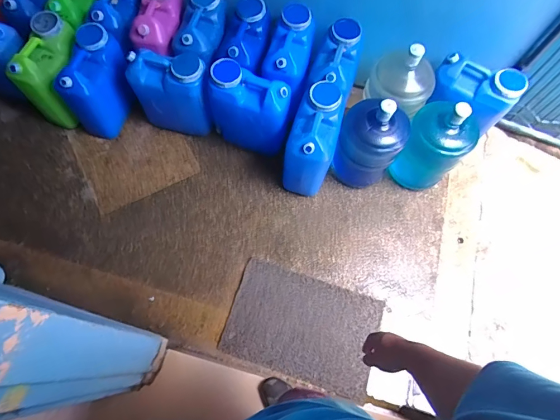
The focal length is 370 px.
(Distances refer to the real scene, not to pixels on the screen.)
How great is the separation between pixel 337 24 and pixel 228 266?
109.3 centimetres

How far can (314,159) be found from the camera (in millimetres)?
1378

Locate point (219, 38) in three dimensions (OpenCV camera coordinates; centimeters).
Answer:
(-25.5, -71.7, 154.8)

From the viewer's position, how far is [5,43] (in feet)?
4.896

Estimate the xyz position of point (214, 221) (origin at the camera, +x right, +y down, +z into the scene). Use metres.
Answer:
(-0.290, 0.051, 1.639)

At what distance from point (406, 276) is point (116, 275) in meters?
1.212

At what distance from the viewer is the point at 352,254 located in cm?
161.6

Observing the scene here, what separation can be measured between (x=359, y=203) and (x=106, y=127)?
119.6 centimetres

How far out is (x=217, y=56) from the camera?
1536mm

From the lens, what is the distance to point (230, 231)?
5.339 feet

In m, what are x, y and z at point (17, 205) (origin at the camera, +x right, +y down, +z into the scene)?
(-1.149, -0.018, 1.575)

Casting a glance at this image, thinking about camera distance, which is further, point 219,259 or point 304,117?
point 219,259

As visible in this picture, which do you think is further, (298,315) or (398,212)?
(398,212)

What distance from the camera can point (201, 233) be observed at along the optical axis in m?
1.619

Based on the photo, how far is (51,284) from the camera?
1.502 meters

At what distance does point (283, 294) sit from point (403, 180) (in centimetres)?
71.8

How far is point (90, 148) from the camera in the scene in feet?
5.613

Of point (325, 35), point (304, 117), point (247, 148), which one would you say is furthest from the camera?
point (247, 148)

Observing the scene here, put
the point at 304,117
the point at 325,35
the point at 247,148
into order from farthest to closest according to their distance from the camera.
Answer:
the point at 247,148 → the point at 325,35 → the point at 304,117

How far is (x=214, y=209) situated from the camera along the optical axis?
1.660 meters

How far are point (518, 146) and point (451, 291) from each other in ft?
2.510

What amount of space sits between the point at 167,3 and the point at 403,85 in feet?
3.412

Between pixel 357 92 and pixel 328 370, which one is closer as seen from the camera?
pixel 328 370
